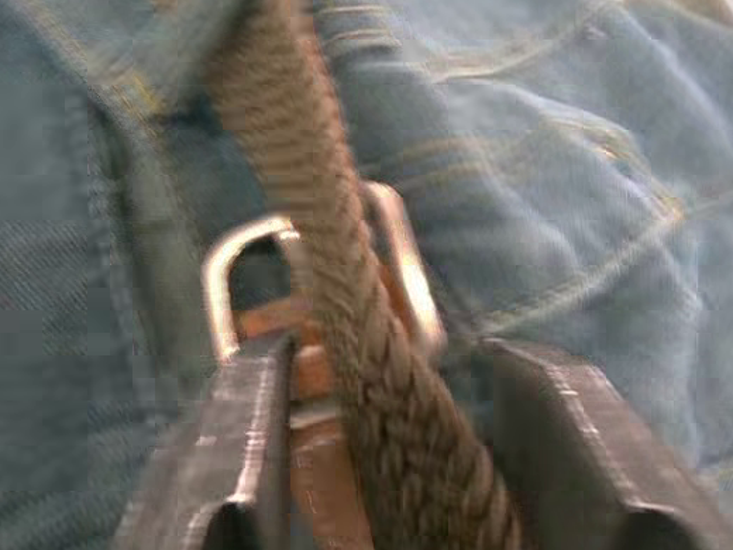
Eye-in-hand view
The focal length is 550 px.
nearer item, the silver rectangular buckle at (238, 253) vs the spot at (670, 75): the silver rectangular buckle at (238, 253)
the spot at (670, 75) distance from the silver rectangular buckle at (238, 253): 18.7 cm
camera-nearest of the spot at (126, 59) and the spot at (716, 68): the spot at (126, 59)
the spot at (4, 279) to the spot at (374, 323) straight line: 7.6 cm
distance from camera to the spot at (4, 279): 10.7 cm
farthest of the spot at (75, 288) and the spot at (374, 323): the spot at (75, 288)
